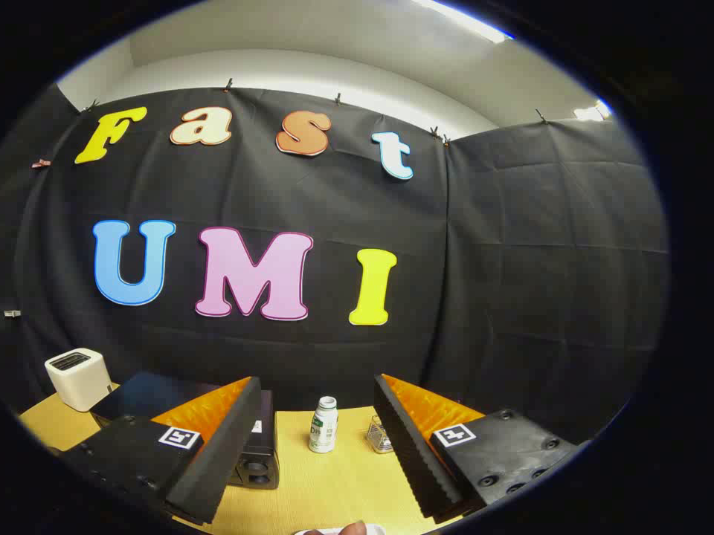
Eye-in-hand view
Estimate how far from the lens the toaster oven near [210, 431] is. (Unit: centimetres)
Roughly 6.3 centimetres from the viewpoint.
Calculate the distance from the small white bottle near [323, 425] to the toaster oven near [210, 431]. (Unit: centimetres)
44.1 centimetres
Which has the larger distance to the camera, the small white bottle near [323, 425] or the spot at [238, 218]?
It's the spot at [238, 218].
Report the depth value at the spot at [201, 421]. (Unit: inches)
Looks like 2.7 inches.
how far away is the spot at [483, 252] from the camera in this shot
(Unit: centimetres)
It's about 90.8 centimetres away.
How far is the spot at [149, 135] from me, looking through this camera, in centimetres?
Estimated at 53.2 centimetres.
